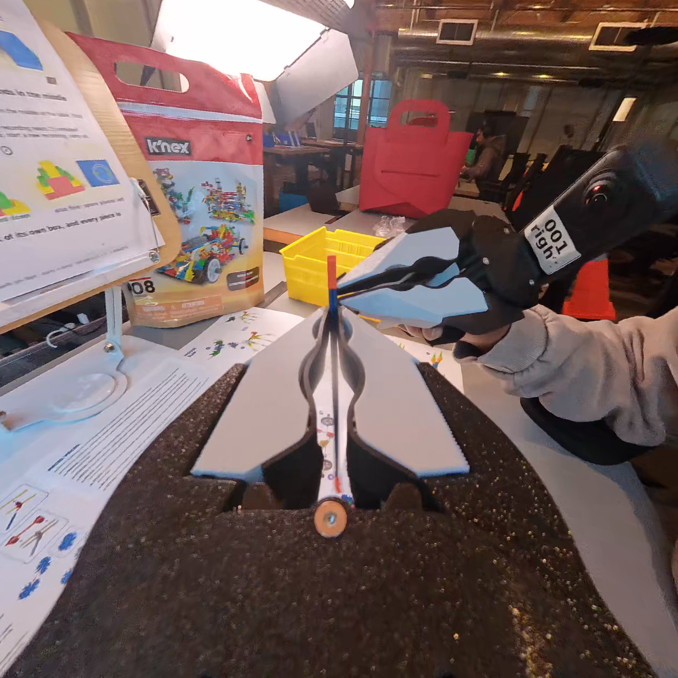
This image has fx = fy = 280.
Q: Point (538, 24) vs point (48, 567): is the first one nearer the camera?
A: No
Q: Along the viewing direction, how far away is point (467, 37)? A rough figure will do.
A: The z-distance from the camera to point (467, 37) is 190 inches.
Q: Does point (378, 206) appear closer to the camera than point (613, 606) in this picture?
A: No
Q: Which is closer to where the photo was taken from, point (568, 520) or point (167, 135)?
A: Measured from the camera, the closer of point (568, 520) and point (167, 135) is point (568, 520).
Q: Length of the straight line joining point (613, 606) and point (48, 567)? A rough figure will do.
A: The direct distance between point (613, 606) and point (48, 567) works out to 18 inches.
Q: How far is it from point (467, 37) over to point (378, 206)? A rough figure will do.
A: The segment joining point (467, 37) and point (378, 206) has a length of 249 inches.
